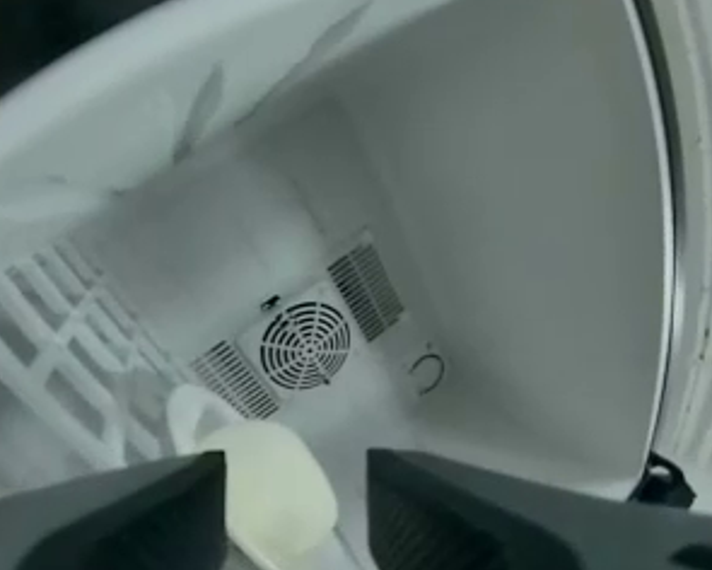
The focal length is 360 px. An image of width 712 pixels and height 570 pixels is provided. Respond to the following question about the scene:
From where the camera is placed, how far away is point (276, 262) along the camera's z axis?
10.92 inches

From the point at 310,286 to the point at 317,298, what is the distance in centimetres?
1.2

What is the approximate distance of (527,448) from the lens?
319 millimetres

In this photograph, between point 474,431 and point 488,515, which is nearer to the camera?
point 488,515

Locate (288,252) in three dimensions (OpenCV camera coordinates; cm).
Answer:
(-5.3, -2.6, 28.0)

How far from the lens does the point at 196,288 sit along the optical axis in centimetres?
25.3

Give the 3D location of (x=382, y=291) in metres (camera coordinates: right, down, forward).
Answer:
(0.024, 0.006, 0.331)

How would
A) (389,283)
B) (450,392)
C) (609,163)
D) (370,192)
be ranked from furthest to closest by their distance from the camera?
(450,392)
(389,283)
(370,192)
(609,163)

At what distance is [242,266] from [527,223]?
19.8cm

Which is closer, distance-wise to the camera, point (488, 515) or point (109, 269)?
point (488, 515)

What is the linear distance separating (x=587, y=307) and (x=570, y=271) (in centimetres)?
2.7

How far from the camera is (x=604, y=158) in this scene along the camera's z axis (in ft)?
0.482

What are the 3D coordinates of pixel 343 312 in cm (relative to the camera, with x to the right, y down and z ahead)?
(-1.0, 2.4, 31.6)

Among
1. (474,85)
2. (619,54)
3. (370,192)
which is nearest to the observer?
(619,54)

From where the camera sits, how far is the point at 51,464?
0.217 m

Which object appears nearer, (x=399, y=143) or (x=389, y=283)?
(x=399, y=143)

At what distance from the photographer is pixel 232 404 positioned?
0.948 feet

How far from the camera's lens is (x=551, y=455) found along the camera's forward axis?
30.2 centimetres

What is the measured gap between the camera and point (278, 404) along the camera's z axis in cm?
30.9

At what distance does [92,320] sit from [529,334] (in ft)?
0.946

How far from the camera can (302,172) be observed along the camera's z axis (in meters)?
0.269

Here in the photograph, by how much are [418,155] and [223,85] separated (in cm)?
18.9

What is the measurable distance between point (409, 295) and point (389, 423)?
14.2 centimetres
